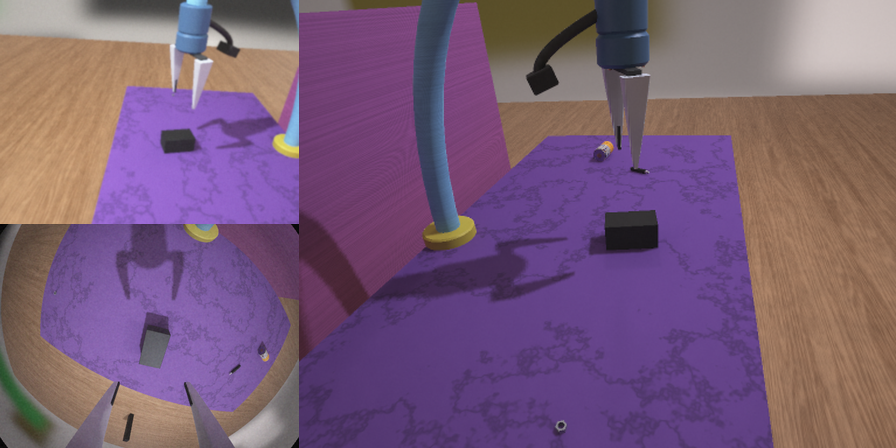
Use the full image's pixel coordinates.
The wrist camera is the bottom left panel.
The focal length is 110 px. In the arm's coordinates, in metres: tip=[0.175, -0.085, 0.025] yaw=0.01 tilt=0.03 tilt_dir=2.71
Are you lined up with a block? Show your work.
Block: at (154, 346)
Going straight down, the gripper lands at: (153, 349)
Gap right in the picture ≈ 0.002 m
Gap up in the picture ≈ 0.007 m
Picture right, in the arm's axes = (cos(yaw), sin(yaw)) = (cos(0.01), sin(0.01)) = (1.000, 0.010)
Picture up, in the arm's axes = (-sin(yaw), cos(yaw)) = (-0.010, 1.000)
Move = gap right × picture right + gap up × picture up = 0.002 × (1.000, 0.010) + 0.007 × (-0.010, 1.000) = (0.002, 0.007) m
Goal = tip + move = (0.175, -0.085) + (0.002, 0.007) = (0.177, -0.078) m
Length of the move = √(0.002² + 0.007²) = 0.007 m
Lined up (within 0.02 m)? 0.007 < 0.02, so yes
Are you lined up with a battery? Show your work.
Battery: at (263, 354)
Going straight down, the gripper lands at: (153, 349)
Gap right in the picture ≈ 0.373 m
Gap up in the picture ≈ -0.034 m
Picture right, in the arm's axes = (cos(yaw), sin(yaw)) = (cos(0.01), sin(0.01)) = (1.000, 0.010)
Picture up, in the arm's axes = (-sin(yaw), cos(yaw)) = (-0.010, 1.000)
Move = gap right × picture right + gap up × picture up = 0.373 × (1.000, 0.010) + (-0.034) × (-0.010, 1.000) = (0.373, -0.030) m
Goal = tip + move = (0.175, -0.085) + (0.373, -0.030) = (0.548, -0.115) m
Length of the move = √(0.373² + (-0.030)²) = 0.374 m
Lined up (within 0.02 m)? 0.374 ≥ 0.02, so no
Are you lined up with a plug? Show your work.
Plug: at (235, 369)
Going straight down, the gripper lands at: (153, 349)
Gap right in the picture ≈ 0.268 m
Gap up in the picture ≈ -0.096 m
Picture right, in the arm's axes = (cos(yaw), sin(yaw)) = (cos(0.01), sin(0.01)) = (1.000, 0.010)
Picture up, in the arm's axes = (-sin(yaw), cos(yaw)) = (-0.010, 1.000)
Move = gap right × picture right + gap up × picture up = 0.268 × (1.000, 0.010) + (-0.096) × (-0.010, 1.000) = (0.269, -0.093) m
Goal = tip + move = (0.175, -0.085) + (0.269, -0.093) = (0.444, -0.178) m
Length of the move = √(0.269² + (-0.093)²) = 0.285 m
Lined up (within 0.02 m)? 0.285 ≥ 0.02, so no
